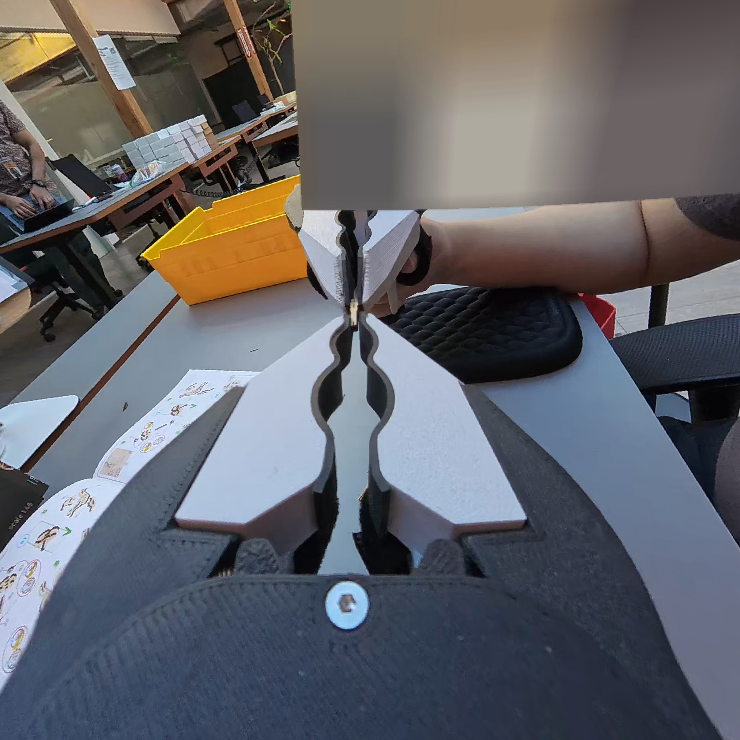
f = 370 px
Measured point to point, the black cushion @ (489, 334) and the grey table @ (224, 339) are 0.339 m apart.
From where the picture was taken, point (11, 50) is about 3.799 m away.
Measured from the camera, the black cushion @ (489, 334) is 0.321 m away.
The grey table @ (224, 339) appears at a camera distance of 0.482 m.
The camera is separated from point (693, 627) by 0.175 m.
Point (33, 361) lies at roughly 2.562 m from the camera.
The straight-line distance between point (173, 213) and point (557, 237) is 3.529 m.
